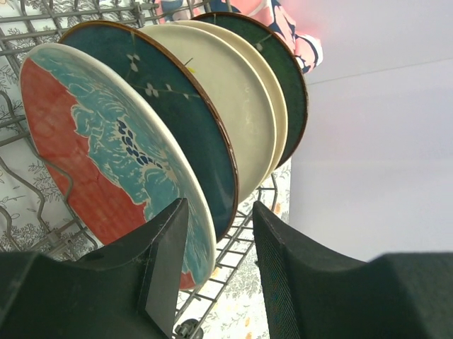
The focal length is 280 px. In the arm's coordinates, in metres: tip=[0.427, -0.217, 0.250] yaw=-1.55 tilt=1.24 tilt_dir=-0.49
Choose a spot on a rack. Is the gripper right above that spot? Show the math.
Rack: pixel (38, 21)
Spot straight below the gripper: (200, 205)
Gap right in the image ≈ -0.013 m
Gap up in the image ≈ 0.181 m
Image right, in the arm's axes = (cos(yaw), sin(yaw)) = (cos(-1.55), sin(-1.55)) = (0.021, -1.000)
Image up, in the arm's axes = (-sin(yaw), cos(yaw)) = (1.000, 0.021)
Move = gap right * image right + gap up * image up = -0.013 * (0.021, -1.000) + 0.181 * (1.000, 0.021) = (0.181, 0.017) m
Goal = tip + move = (0.427, -0.217) + (0.181, 0.017) = (0.608, -0.200) m
Distance to move = sqrt(0.181^2 + 0.017^2) = 0.182 m
Lined up (within 0.02 m)? 0.182 >= 0.02, so no
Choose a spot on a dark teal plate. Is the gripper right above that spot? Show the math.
Dark teal plate: pixel (150, 68)
Spot straight below the gripper: (200, 205)
Gap right in the image ≈ 0.002 m
Gap up in the image ≈ 0.094 m
Image right, in the arm's axes = (cos(yaw), sin(yaw)) = (cos(-1.55), sin(-1.55)) = (0.021, -1.000)
Image up, in the arm's axes = (-sin(yaw), cos(yaw)) = (1.000, 0.021)
Move = gap right * image right + gap up * image up = 0.002 * (0.021, -1.000) + 0.094 * (1.000, 0.021) = (0.094, 0.000) m
Goal = tip + move = (0.427, -0.217) + (0.094, 0.000) = (0.521, -0.217) m
Distance to move = sqrt(0.094^2 + 0.000^2) = 0.094 m
Lined up (within 0.02 m)? 0.094 >= 0.02, so no
